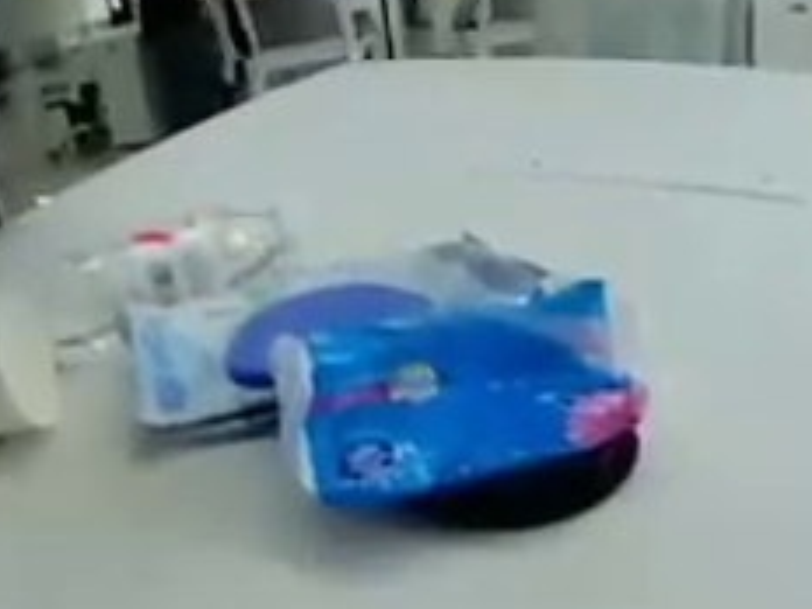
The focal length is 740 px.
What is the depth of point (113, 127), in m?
4.380
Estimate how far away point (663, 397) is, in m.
0.313
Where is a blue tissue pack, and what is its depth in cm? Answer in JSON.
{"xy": [421, 407], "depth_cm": 27.3}
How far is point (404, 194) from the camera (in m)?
0.588
